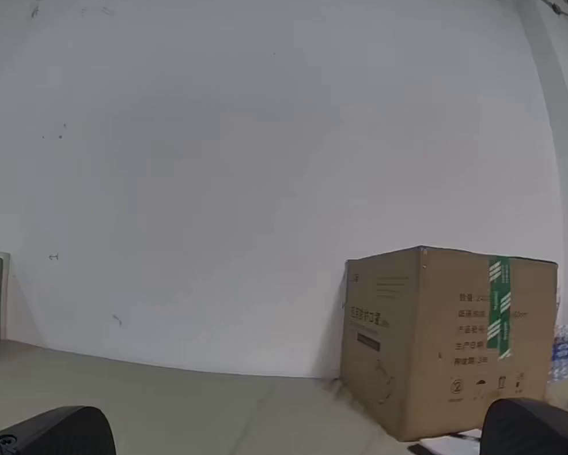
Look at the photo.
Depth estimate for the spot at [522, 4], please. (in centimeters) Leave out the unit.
93.0

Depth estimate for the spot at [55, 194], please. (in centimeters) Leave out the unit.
74.5

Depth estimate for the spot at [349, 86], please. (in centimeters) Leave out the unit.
85.2

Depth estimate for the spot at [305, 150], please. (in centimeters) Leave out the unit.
82.3

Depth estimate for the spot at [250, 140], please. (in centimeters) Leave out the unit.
81.2

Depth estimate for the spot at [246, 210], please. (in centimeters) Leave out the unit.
79.6

